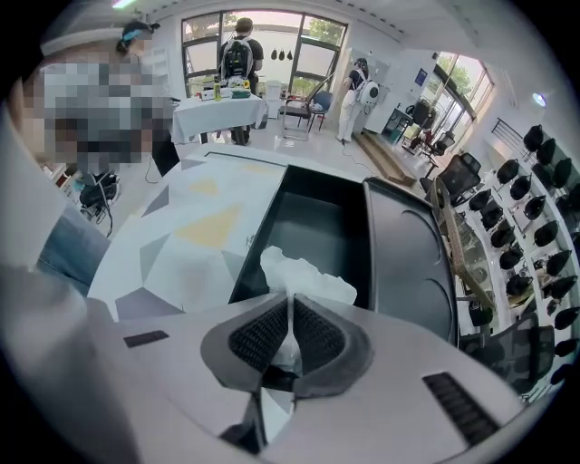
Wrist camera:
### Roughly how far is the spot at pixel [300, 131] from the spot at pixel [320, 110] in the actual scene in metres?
Somewhere around 0.60 meters.

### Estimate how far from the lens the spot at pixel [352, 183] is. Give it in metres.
About 0.19 meters.

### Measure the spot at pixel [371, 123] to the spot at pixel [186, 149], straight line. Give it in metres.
My estimate is 3.79 meters.

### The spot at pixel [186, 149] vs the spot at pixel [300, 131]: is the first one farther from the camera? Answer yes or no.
No

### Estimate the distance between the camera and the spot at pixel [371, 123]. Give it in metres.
Roughly 2.44 meters from the viewpoint.

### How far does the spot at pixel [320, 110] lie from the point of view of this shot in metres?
The depth is 2.17 meters.

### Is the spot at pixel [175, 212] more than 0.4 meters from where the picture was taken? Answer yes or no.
No

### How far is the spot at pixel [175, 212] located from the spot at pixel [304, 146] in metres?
They're about 2.34 meters apart.

